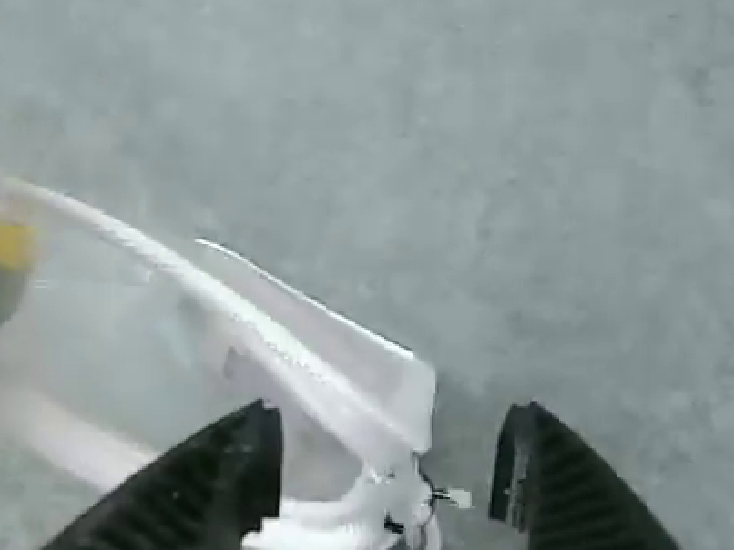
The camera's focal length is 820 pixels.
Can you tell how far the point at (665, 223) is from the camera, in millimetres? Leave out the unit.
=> 382
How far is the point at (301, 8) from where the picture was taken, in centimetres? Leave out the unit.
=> 41.7
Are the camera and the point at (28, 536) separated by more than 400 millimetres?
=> No
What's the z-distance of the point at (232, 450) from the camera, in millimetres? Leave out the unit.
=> 118
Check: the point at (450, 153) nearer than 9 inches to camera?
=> No
